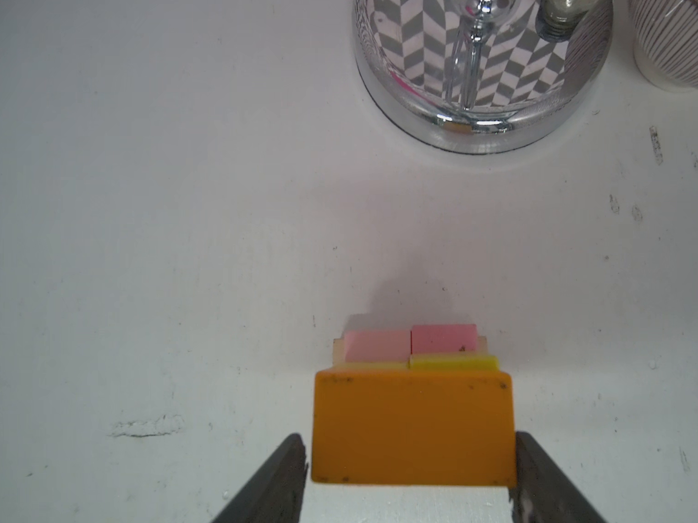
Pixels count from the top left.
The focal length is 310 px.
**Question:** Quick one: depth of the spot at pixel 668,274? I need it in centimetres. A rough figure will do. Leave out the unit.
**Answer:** 13

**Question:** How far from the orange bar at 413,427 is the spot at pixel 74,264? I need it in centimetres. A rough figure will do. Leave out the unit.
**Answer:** 22

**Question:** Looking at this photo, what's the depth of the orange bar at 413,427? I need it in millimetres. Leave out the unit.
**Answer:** 81

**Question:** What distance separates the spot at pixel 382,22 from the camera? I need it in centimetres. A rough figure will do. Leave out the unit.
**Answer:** 18

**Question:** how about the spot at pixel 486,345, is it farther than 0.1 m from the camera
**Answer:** Yes

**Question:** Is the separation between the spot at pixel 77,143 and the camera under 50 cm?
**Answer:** Yes

